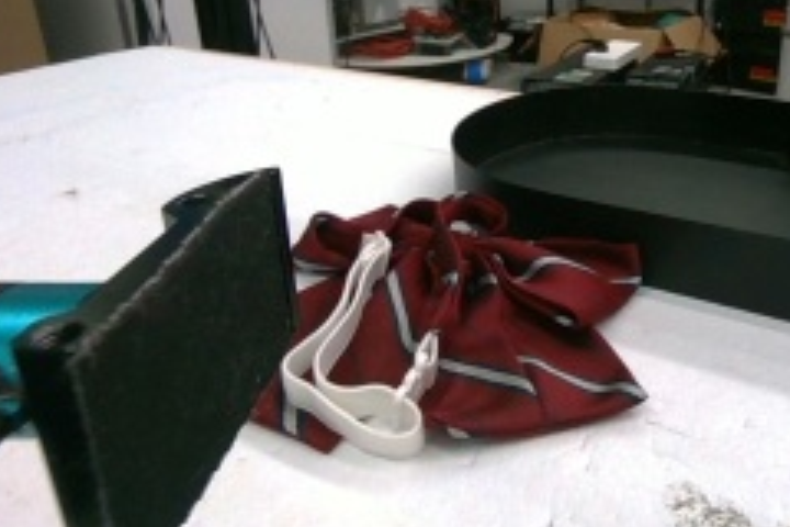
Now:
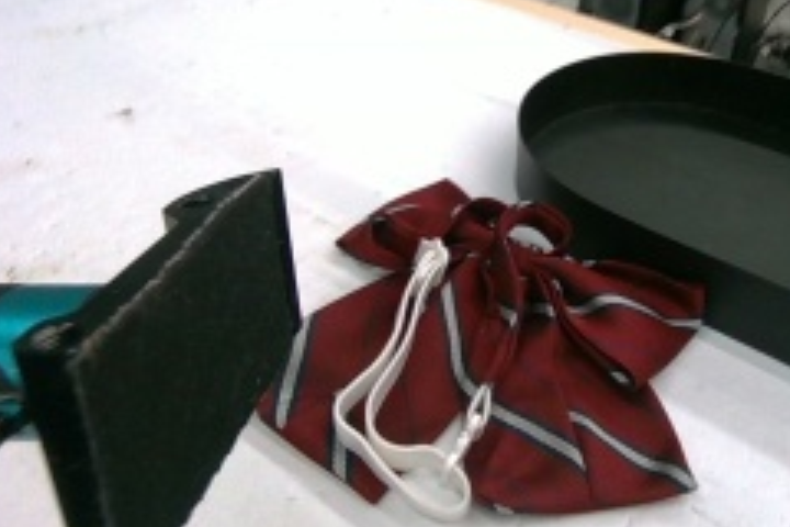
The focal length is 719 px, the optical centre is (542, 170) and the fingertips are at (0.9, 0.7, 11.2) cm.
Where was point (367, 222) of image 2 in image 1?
[310, 226]
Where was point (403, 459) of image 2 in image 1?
[353, 403]
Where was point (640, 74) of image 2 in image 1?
[566, 107]
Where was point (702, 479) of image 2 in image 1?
[654, 395]
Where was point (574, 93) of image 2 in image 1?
[506, 130]
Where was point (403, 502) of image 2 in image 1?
[356, 448]
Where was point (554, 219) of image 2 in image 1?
[491, 207]
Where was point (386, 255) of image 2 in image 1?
[332, 255]
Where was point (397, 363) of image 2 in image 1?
[345, 327]
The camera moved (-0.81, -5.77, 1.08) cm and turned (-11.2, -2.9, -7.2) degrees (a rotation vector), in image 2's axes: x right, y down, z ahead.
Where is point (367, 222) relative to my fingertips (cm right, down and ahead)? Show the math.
In image 1: (310, 226)
Lens distortion: small
Without the rotation = (310, 226) rotated by (11.2, 2.9, 7.2) degrees = (352, 58)
Shift in y = 58 − 222 = -164 px
Pixels from centre = 58 − 170 = -112 px
Depth = (focal length × move down − pixels from centre × move ahead) / shift = (719 × (-5.77) − (-112) × 1.08) / (-164) = (-4148.63 − (-120.96)) / (-164) = -4027.67 / (-164) = 24.6 cm
Right of the camera = (x − centre x) × depth / focal length = (367 − 542) × 24.6 / 719 = -6.0 cm
Down from the camera = (y − centre y) × depth / focal length = (222 − 170) × 24.6 / 719 = 1.8 cm
Offset = (right, down, depth) − fingertips = (-6.0, 1.8, 24.6) − (0.9, 0.7, 11.2) = (-6.9, 1.1, 13.4) cm
Is that point where the fingertips would close? no
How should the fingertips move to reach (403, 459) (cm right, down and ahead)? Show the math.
In image 1: (353, 403)
Lens distortion: small
Without the rotation = (353, 403) rotated by (11.2, 2.9, 7.2) degrees = (380, 232)
Shift in y = 232 − 459 = -227 px
Pixels from centre = 232 − 170 = 62 px
Depth = (focal length × move down − pixels from centre × move ahead) / shift = (719 × (-5.77) − 62 × 1.08) / (-227) = (-4148.63 − 66.96) / (-227) = -4215.59 / (-227) = 18.6 cm
Right of the camera = (x − centre x) × depth / focal length = (403 − 542) × 18.6 / 719 = -3.6 cm
Down from the camera = (y − centre y) × depth / focal length = (459 − 170) × 18.6 / 719 = 7.5 cm
Offset = (right, down, depth) − fingertips = (-3.6, 7.5, 18.6) − (0.9, 0.7, 11.2) = (-4.5, 6.8, 7.4) cm
Is that point where the fingertips would close? no
